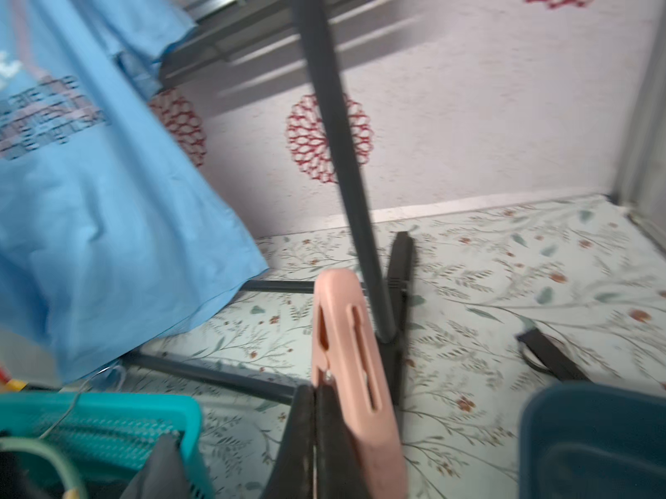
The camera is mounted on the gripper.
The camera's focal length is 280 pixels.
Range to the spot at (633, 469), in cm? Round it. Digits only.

22

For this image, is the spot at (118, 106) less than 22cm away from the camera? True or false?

False.

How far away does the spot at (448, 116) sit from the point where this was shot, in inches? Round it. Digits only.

19

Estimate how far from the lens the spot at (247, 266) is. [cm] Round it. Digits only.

50

